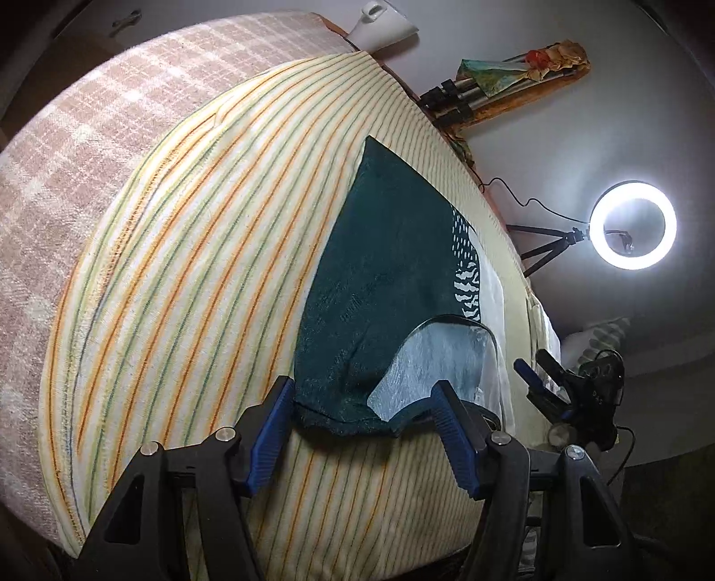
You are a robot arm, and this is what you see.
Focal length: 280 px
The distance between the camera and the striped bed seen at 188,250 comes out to 10.0 centimetres.
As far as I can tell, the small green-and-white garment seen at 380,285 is 17.1 centimetres from the camera.
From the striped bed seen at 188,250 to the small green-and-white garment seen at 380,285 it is 11.2 centimetres.
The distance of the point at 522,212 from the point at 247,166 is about 64.3 centimetres.
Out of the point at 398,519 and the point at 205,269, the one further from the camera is the point at 398,519.
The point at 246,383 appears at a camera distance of 10.7 centimetres.
